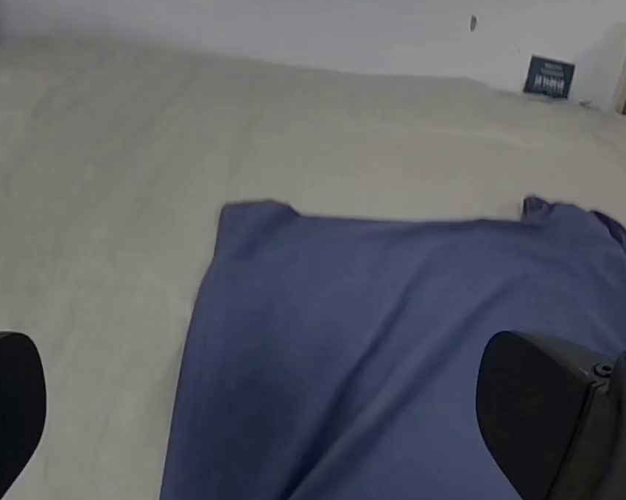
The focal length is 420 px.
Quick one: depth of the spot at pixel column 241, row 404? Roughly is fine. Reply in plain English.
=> Looking through the camera, the spot at pixel column 241, row 404 is about 0.35 m away.
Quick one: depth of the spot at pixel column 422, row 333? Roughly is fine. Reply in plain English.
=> Looking through the camera, the spot at pixel column 422, row 333 is about 0.43 m away.
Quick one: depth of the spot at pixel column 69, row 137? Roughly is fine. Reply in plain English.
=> Looking through the camera, the spot at pixel column 69, row 137 is about 0.59 m away.
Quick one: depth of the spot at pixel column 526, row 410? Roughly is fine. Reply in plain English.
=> Looking through the camera, the spot at pixel column 526, row 410 is about 0.08 m away.
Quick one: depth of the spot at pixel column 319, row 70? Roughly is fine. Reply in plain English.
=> Looking through the camera, the spot at pixel column 319, row 70 is about 1.03 m away.
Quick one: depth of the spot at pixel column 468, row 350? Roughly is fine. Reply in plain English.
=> Looking through the camera, the spot at pixel column 468, row 350 is about 0.42 m away.
